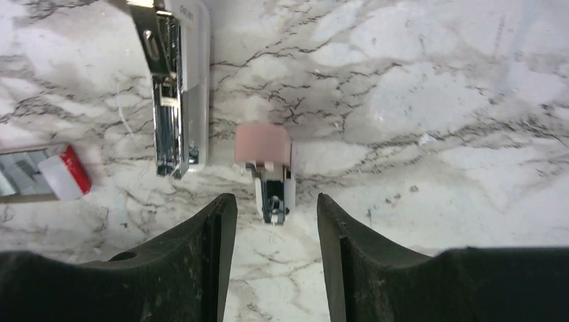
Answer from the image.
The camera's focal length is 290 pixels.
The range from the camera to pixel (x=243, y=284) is 0.261m.
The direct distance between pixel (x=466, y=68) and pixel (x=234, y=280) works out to 0.236m.
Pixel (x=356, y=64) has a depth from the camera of 0.164m.
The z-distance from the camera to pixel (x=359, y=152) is 0.190m.
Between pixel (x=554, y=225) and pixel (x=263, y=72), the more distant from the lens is pixel (x=554, y=225).
